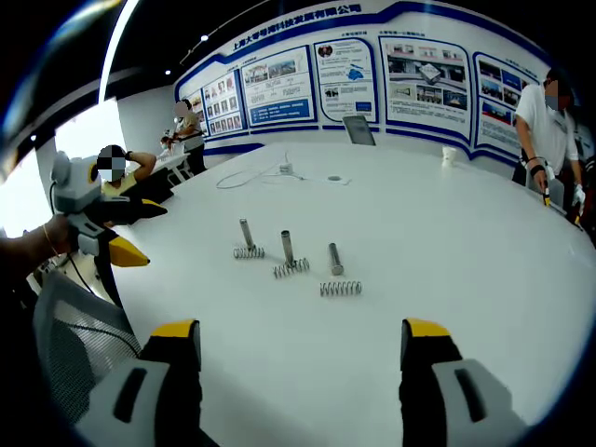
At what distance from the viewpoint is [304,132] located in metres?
2.350

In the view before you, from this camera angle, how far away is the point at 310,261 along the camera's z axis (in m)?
0.291

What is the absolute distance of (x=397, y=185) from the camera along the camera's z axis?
1.616 ft

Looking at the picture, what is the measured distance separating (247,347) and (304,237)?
0.206 m

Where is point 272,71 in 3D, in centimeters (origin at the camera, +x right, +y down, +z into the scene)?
(-39.1, -214.1, 196.9)

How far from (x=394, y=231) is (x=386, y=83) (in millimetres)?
2040

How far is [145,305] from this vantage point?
8.92 inches

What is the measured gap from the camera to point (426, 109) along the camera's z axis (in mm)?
1412

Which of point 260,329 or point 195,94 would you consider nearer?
point 260,329

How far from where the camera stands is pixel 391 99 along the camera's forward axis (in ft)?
5.082

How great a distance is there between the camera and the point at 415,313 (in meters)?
0.191

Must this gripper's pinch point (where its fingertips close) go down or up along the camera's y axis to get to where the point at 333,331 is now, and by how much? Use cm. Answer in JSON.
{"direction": "down", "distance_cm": 4.9}

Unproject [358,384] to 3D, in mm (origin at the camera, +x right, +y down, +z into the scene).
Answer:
(54, 147, 138)

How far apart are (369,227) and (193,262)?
32.8 centimetres

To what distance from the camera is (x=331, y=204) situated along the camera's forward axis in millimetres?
432

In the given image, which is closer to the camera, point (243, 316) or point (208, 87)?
point (243, 316)

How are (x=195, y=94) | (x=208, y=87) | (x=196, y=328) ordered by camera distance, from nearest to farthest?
(x=196, y=328), (x=208, y=87), (x=195, y=94)

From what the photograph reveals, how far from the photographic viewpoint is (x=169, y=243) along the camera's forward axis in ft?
1.216

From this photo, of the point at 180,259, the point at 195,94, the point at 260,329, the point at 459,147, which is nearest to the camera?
the point at 260,329

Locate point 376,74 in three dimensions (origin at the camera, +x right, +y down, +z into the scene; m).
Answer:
(0.791, -1.643, 1.452)

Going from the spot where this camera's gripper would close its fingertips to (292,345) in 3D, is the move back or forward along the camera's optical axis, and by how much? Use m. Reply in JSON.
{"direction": "forward", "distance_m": 0.058}

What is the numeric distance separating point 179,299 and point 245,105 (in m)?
3.133

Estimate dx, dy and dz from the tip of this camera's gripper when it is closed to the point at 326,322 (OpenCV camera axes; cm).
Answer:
(2.4, 4.3, 7.8)

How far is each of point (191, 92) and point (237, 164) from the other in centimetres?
380.6

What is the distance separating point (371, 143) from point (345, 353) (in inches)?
61.89

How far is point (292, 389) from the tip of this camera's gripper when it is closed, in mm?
93

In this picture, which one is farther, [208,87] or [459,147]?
[208,87]
